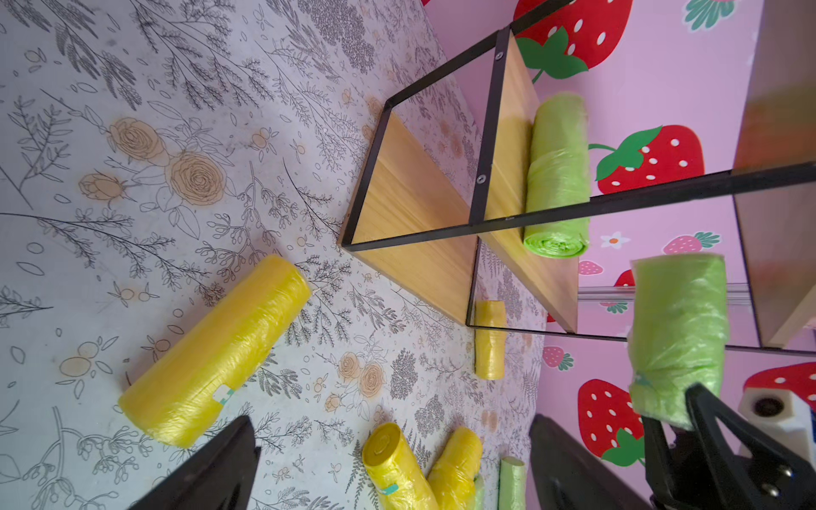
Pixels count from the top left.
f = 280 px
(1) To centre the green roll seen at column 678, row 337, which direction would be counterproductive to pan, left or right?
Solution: Left.
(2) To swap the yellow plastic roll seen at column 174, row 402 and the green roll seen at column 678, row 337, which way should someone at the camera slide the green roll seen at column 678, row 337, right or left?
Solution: Left.
